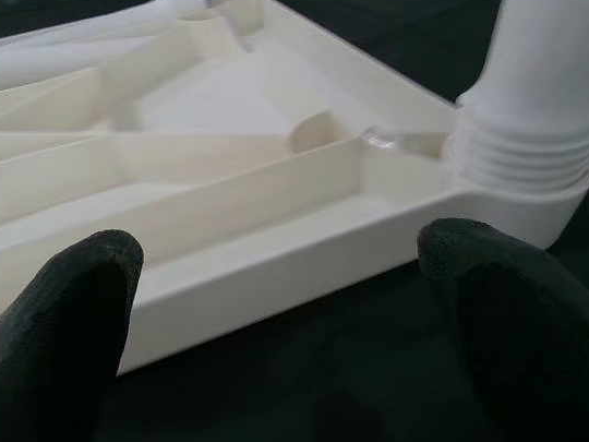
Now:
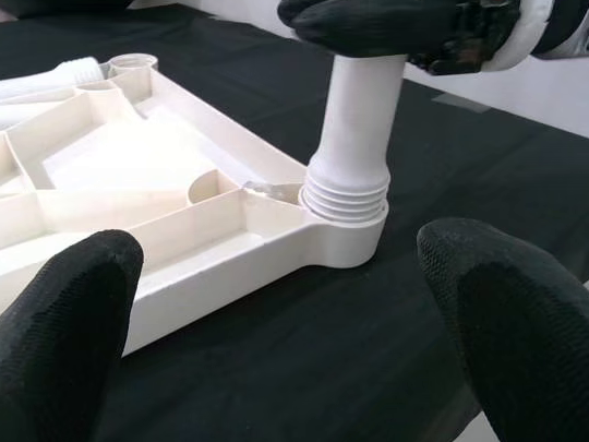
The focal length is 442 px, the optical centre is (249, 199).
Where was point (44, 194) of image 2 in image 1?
[125, 137]
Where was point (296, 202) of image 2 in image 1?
[438, 159]
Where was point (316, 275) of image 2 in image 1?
hidden
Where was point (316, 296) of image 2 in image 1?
hidden
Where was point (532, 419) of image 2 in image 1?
on the gripper
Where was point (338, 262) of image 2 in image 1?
hidden
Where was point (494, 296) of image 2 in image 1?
on the gripper
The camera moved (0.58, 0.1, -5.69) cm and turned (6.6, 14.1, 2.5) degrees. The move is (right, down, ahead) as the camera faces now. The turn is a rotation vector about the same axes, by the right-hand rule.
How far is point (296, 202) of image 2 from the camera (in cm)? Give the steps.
In image 1: (438, 159)
Lens distortion: small
With the camera's turn undone = (438, 159) rotated by (-6.6, -14.1, -2.5) degrees = (318, 206)
Shift in x = 318 - 296 = 22 px
Pixels from centre = 318 - 249 = 69 px
Depth = (focal length · move right - pixels from centre · move ahead) / shift = (442 · 0.58 - 69 · (-5.69)) / 22 = (256.36 - (-392.61)) / 22 = 648.97 / 22 = 29.5 cm
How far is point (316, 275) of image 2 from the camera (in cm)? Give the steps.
In image 1: hidden, so can't triangulate
Depth by eye ≈ 25.7 cm
